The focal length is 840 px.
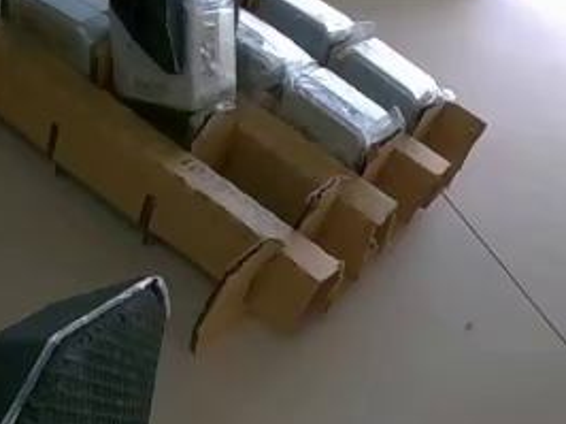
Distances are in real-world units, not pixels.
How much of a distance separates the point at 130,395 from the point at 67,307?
0.013m

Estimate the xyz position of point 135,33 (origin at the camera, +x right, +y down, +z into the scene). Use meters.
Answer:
(-0.049, -0.060, 0.294)

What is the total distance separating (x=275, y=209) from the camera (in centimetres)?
33.5

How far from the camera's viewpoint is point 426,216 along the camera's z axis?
0.385 m

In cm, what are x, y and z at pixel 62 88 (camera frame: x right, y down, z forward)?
(-7.8, -4.4, 31.5)

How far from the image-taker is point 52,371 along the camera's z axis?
7.3cm

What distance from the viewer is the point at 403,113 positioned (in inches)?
13.97

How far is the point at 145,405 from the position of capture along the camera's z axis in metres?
0.098

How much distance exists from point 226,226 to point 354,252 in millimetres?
54

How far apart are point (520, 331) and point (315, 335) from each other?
0.311ft

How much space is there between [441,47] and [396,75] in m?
0.161

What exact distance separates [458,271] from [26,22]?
0.200 m

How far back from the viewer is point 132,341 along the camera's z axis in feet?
0.309

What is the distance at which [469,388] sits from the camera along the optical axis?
0.319 metres

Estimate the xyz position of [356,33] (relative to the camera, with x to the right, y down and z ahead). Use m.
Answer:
(0.033, -0.079, 0.375)

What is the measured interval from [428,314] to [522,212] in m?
0.099

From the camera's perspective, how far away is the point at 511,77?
511 millimetres

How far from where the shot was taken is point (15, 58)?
0.320 metres
